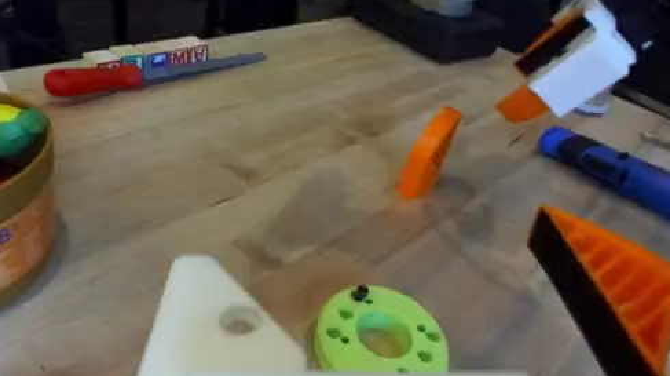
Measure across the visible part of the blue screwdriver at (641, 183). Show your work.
True size: about 4.4 cm
Edges: (634, 201), (649, 164)
Size in pixels = sqrt((649 - 634)^2 + (201 - 164)^2) = 40 px
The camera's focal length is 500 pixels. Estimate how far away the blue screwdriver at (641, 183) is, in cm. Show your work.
Distance from the camera = focal length * true size / size in pixels = 500 * 4.4 / 40 = 55.0 cm
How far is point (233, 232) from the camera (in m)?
0.417
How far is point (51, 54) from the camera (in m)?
1.447
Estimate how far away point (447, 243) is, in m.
0.455
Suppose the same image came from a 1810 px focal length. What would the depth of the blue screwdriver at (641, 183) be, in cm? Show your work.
Distance from the camera = focal length * true size / size in pixels = 1810 * 4.4 / 40 = 199.1 cm
